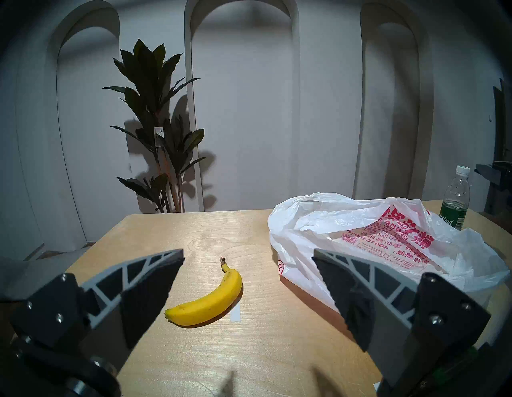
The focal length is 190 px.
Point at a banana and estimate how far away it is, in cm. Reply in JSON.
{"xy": [206, 300], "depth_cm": 25.5}
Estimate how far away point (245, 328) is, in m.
0.243
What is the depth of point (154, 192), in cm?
124.0
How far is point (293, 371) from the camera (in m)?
0.186
